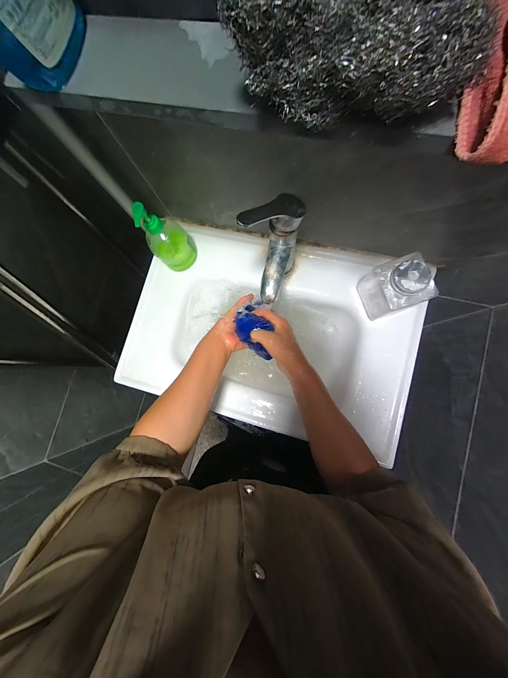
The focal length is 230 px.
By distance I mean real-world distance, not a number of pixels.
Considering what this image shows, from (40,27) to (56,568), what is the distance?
0.41 m

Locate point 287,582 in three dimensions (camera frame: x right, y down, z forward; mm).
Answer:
(27, 191, 179)

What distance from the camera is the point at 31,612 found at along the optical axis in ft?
0.47

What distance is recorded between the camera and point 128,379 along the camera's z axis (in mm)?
517

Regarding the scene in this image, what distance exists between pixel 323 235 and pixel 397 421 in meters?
0.39

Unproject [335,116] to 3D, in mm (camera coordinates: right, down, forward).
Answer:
(56, -153, 157)

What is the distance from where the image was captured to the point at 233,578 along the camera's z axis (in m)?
0.18

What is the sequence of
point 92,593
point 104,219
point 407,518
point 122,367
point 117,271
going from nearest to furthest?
point 92,593
point 407,518
point 122,367
point 104,219
point 117,271

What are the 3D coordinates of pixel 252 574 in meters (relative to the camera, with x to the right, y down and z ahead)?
(-0.001, 0.192, 0.186)

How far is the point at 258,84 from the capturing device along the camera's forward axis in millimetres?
146

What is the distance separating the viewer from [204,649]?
145mm

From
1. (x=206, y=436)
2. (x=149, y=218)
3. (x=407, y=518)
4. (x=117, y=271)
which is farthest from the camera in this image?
(x=206, y=436)

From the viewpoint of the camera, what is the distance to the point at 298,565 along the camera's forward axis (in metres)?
0.19

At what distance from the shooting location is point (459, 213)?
31.8 cm

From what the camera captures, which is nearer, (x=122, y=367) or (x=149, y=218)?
(x=149, y=218)

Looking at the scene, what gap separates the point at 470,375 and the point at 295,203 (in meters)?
0.59

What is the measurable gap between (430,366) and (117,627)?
87.6cm

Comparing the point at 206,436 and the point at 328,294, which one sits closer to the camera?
the point at 328,294

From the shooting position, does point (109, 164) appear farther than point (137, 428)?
Yes

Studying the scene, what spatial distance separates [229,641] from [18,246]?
0.65 m

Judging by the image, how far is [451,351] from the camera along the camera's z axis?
2.136ft

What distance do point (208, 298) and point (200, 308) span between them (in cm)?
3.3

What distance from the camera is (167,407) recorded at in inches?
13.16
